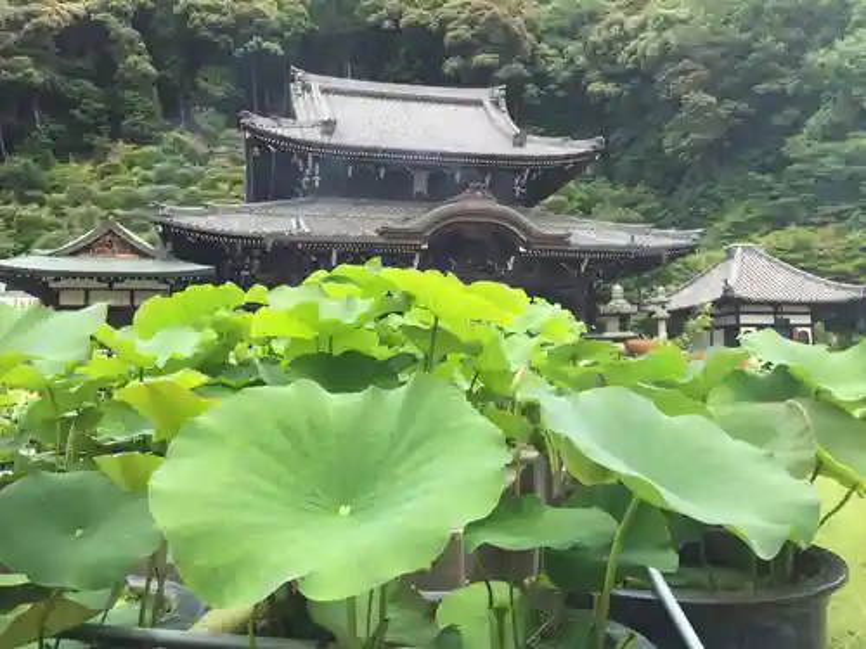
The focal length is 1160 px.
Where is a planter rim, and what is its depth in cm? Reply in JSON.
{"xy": [766, 596], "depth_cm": 271.4}
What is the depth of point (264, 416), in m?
2.551
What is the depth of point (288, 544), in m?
2.489
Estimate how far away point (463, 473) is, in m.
2.519
